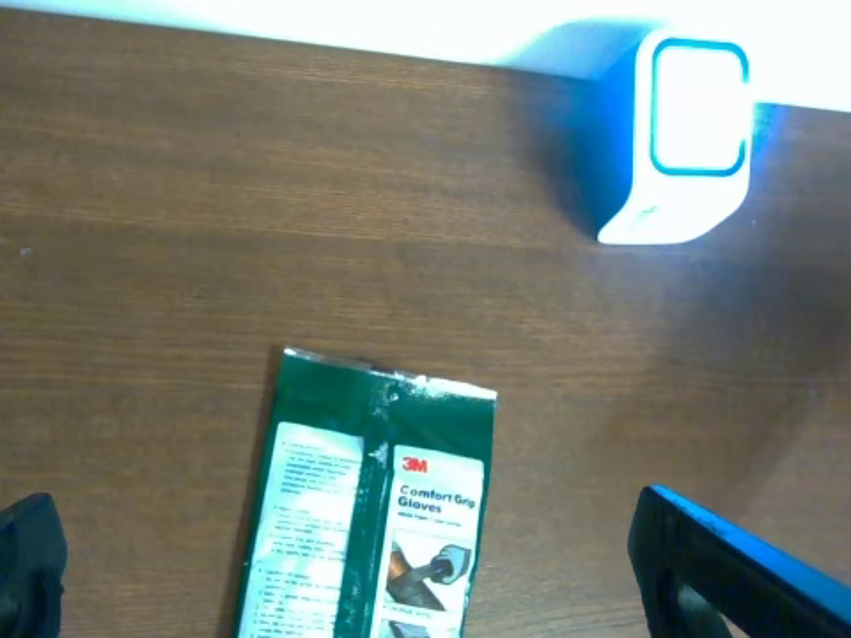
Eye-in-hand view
Give the straight-line distance between the packet and the tool tip.
[A] 526 mm
[B] 254 mm
[C] 123 mm

B

